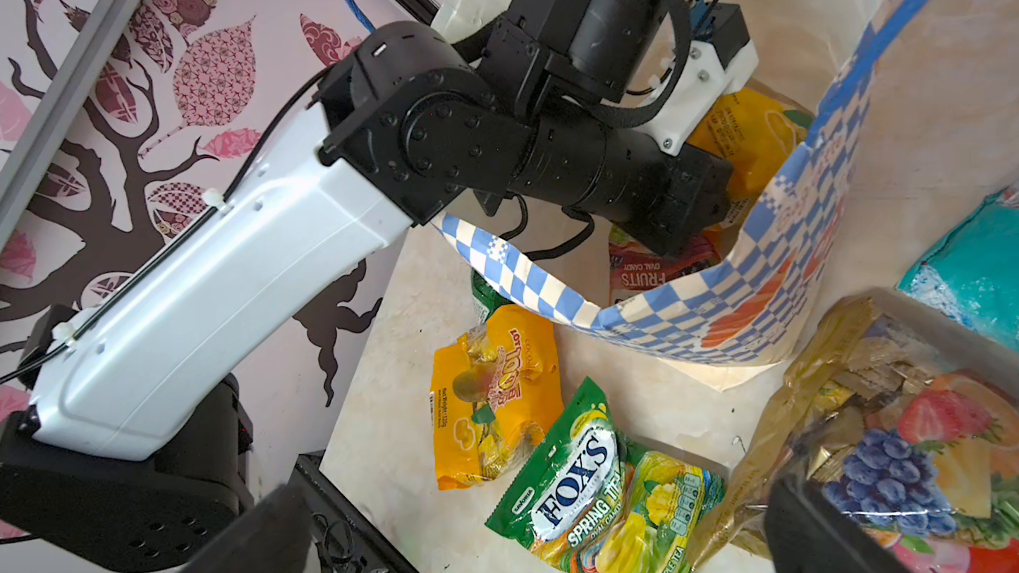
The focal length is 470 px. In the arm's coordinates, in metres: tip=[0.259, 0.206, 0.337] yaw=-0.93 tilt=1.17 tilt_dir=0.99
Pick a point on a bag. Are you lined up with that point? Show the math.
Bag: at (778, 243)
Spot straight below the gripper: (857, 556)
Offset right in the image ≈ 0.039 m (as if seen from straight overhead; perspective puts the point's pixel left of the landing spot)
Offset up in the image ≈ 0.106 m
Image right, in the arm's axes = (cos(yaw), sin(yaw)) = (cos(-0.93), sin(-0.93)) = (0.598, -0.802)
Image up, in the arm's axes = (-sin(yaw), cos(yaw)) = (0.802, 0.598)
Move = offset right × image right + offset up × image up = 0.039 × (0.598, -0.802) + 0.106 × (0.802, 0.598) = (0.108, 0.032) m
Target = tip + move = (0.259, 0.206) + (0.108, 0.032) = (0.367, 0.238) m
Length of the move = √(0.108² + 0.032²) = 0.113 m
Lined up (within 0.02 m)? 0.113 ≥ 0.02, so no
